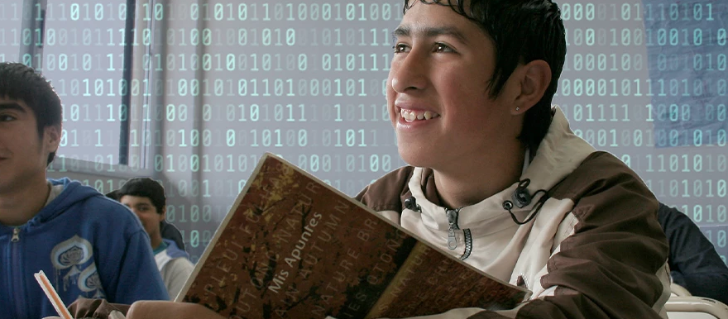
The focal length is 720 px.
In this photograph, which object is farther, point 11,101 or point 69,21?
point 69,21

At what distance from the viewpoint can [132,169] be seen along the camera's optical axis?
140 inches

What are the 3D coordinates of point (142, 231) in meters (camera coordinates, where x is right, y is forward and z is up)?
(-0.45, 1.50, -0.15)

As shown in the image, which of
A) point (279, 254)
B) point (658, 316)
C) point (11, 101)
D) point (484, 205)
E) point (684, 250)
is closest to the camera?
point (279, 254)

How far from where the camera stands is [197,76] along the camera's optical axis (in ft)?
12.0

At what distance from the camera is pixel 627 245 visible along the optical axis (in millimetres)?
640

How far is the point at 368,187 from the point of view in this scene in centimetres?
101

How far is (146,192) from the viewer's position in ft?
9.74

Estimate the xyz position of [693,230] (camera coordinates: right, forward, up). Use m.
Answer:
(1.15, 2.43, -0.25)

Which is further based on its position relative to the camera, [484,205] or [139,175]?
[139,175]

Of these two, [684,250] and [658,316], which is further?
[684,250]

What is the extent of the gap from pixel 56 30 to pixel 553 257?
298 centimetres

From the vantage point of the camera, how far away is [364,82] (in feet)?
11.1

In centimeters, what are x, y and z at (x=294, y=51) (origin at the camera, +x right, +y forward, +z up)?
(-34, 351, 53)

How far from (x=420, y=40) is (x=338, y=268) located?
16.7 inches

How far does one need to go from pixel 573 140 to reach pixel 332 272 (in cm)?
46

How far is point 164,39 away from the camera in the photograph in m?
3.69

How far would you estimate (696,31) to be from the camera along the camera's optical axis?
2.80 meters

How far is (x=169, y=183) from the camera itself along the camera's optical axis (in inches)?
144

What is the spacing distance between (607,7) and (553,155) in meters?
2.34

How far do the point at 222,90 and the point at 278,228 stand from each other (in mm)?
3246

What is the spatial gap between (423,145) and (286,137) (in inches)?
105

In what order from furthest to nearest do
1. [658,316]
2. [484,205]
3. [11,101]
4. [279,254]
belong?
[11,101]
[484,205]
[658,316]
[279,254]
